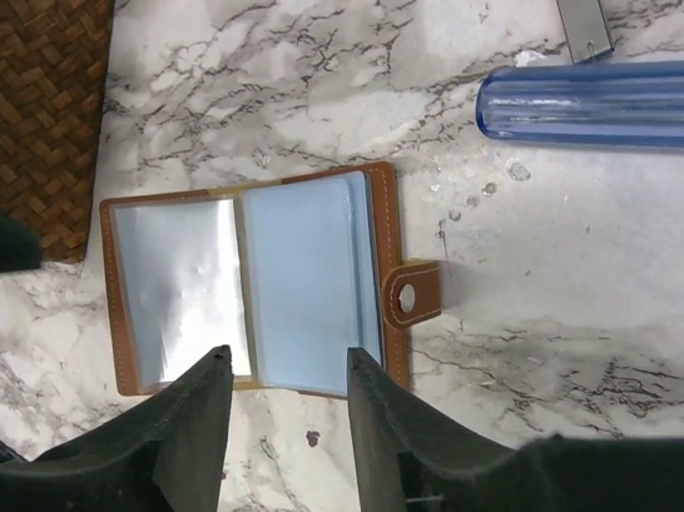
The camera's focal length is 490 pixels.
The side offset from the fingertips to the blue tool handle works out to 3.6 in to the right.
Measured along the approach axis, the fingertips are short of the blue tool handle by 2.1 in.
